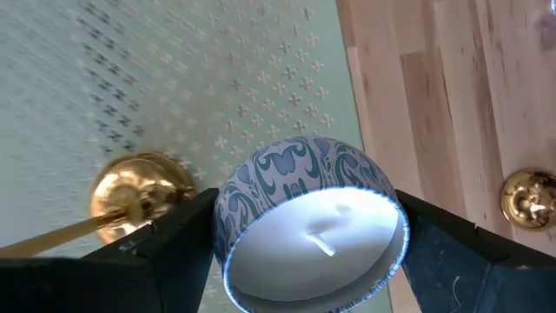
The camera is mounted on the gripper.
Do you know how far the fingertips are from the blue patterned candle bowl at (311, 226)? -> 20 mm
